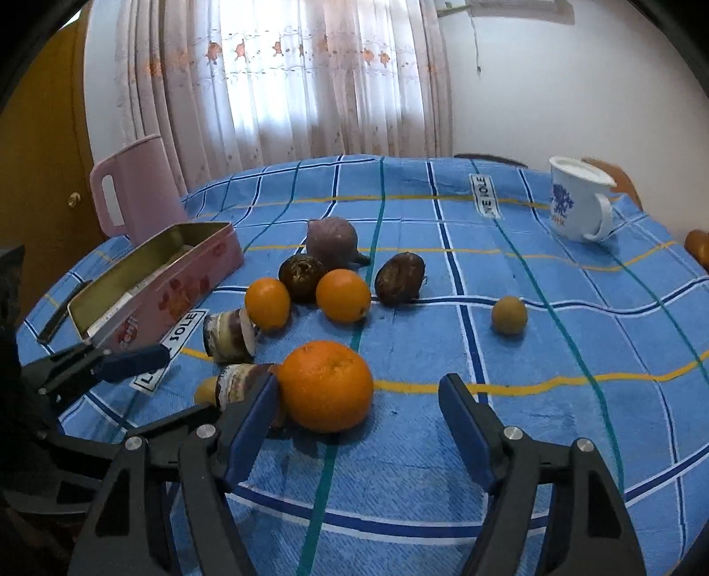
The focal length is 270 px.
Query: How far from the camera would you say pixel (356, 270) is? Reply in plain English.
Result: About 9.7 inches from the camera.
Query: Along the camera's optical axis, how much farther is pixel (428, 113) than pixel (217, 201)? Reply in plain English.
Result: The gap is 48.5 inches.
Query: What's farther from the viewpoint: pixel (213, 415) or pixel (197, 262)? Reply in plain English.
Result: It's pixel (197, 262).
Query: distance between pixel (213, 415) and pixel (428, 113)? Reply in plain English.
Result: It comes to 91.5 inches.
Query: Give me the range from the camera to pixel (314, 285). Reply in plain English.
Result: Around 7.9 inches.
